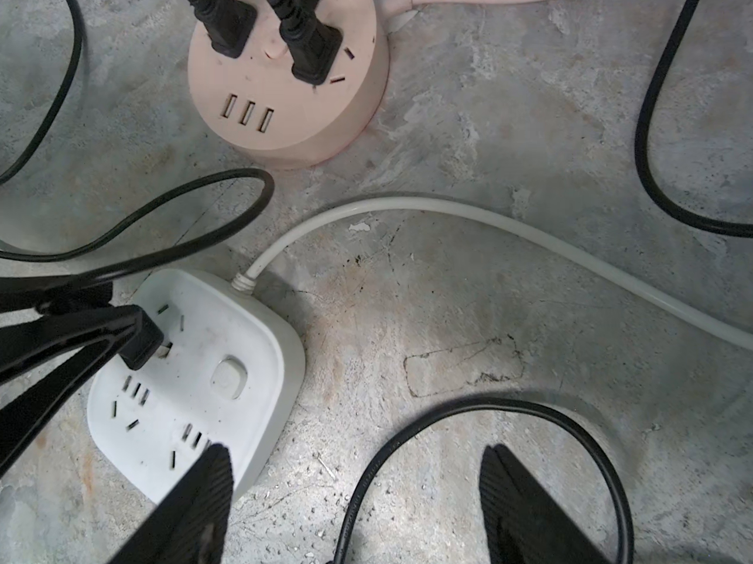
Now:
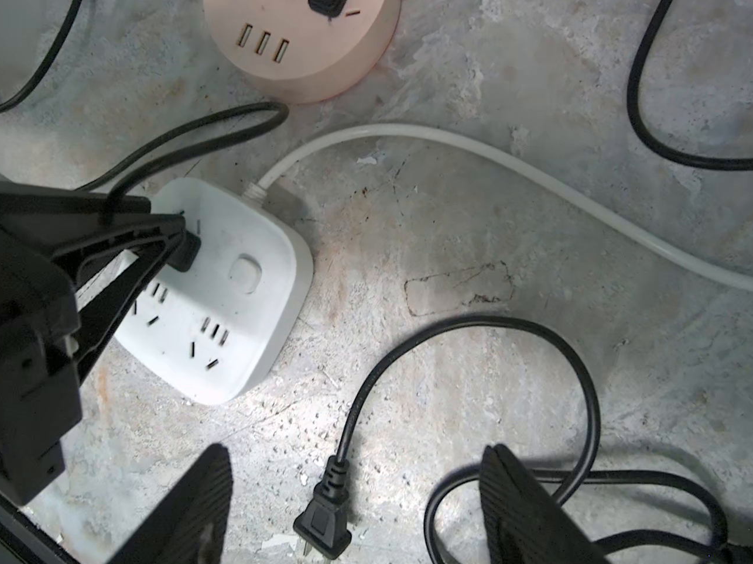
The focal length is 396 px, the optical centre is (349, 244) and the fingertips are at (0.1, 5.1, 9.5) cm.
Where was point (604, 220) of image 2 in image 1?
[623, 285]
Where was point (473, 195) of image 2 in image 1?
[474, 262]
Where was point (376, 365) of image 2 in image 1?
[376, 454]
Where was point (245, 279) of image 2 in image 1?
[229, 384]
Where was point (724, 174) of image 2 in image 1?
[752, 239]
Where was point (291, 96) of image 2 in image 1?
[279, 163]
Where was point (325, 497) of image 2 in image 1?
out of view
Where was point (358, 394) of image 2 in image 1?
[357, 487]
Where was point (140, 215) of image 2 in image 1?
[90, 314]
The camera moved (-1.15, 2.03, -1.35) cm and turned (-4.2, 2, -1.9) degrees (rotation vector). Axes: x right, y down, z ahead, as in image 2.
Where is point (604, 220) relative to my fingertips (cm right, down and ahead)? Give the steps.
Same point in image 1: (623, 285)
Lens distortion: small, but non-square pixels can throw off triangulation
Estimated depth ~ 19.7 cm
Right of the camera = (x - centre x) * depth / focal length = (604 - 349) * 19.7 / 396 = 12.7 cm
Down from the camera = (y - centre y) * depth / focal length = (220 - 244) * 19.7 / 396 = -1.2 cm
From the fingertips = (right, down, depth) - fingertips = (12.7, -1.2, 19.7) - (0.1, 5.1, 9.5) = (12.6, -6.3, 10.2) cm
Between the fingers? no
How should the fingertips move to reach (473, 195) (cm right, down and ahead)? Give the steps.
Same point in image 1: (474, 262)
Lens distortion: small, but non-square pixels can throw off triangulation
Estimated depth ~ 21.3 cm
Right of the camera ~ 6.7 cm
Down from the camera ~ -2.4 cm
From the fingertips = (right, down, depth) - fingertips = (6.7, -2.4, 21.3) - (0.1, 5.1, 9.5) = (6.6, -7.5, 11.8) cm
Between the fingers? no
